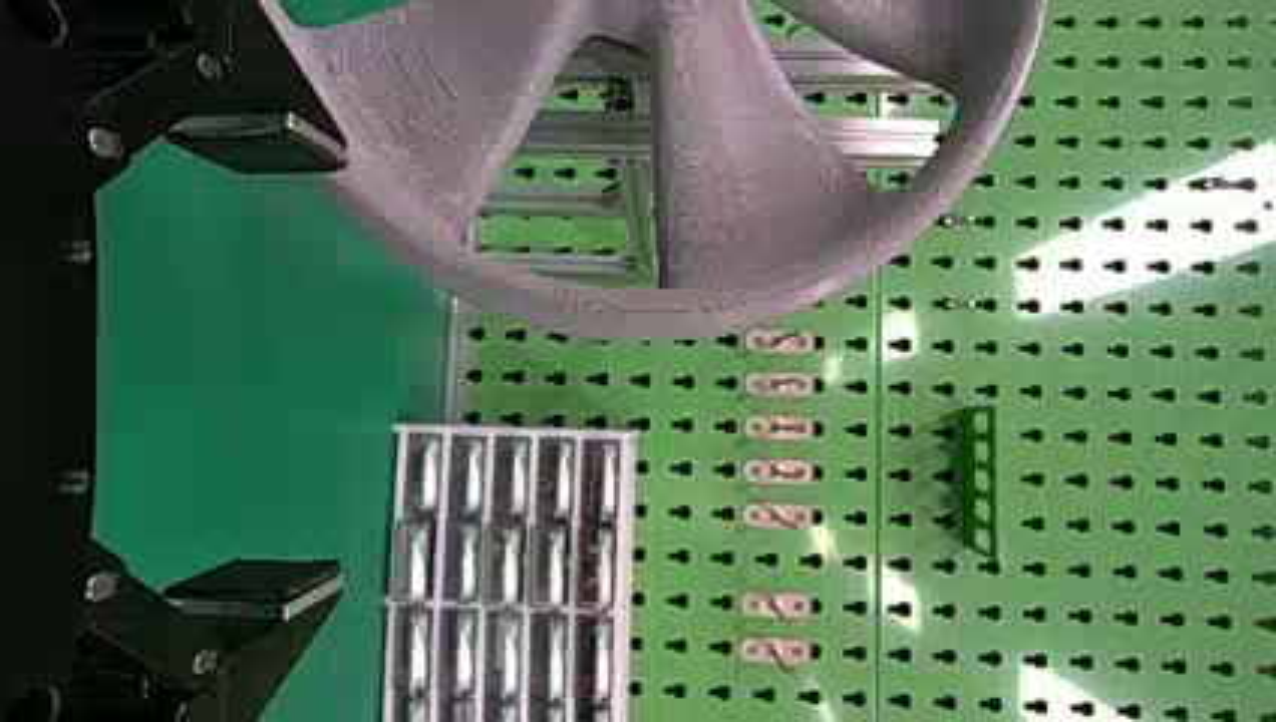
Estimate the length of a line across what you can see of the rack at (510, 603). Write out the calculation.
True span ≈ 21.7 cm
Edges: (390, 572), (627, 580)
Span in pixels = √((627 − 390)² + (580 − 572)²) = 237 px
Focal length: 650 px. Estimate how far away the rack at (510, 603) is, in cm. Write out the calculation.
Depth = focal length × true span / span in pixels = 650 × 21.7 / 237 = 59.5 cm
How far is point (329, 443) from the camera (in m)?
0.51
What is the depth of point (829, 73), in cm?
35.5
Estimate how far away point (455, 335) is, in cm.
76.5
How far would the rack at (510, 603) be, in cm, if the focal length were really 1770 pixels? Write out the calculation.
Depth = focal length × true span / span in pixels = 1770 × 21.7 / 237 = 162.1 cm
